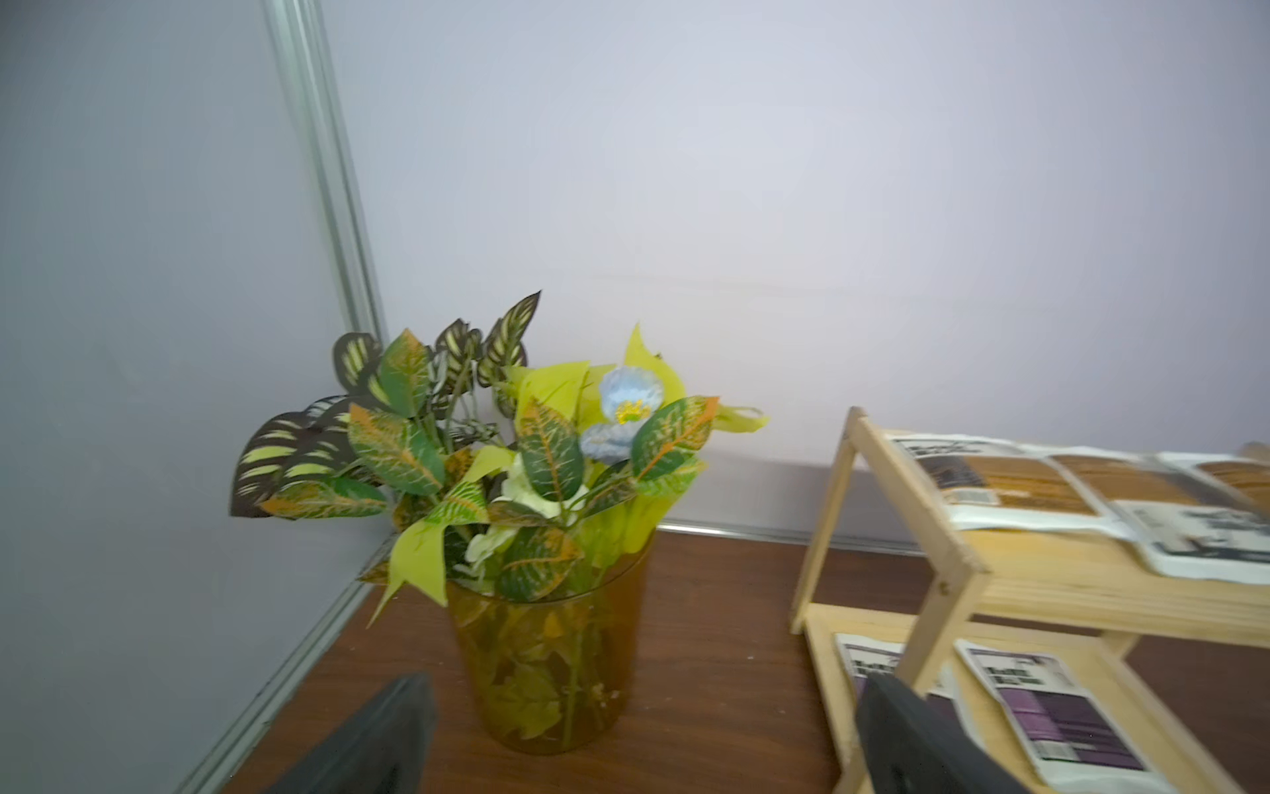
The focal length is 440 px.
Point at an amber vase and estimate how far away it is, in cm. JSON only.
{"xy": [549, 654], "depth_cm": 29.5}
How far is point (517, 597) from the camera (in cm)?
27.0
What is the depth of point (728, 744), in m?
0.354
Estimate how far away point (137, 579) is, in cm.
29.3
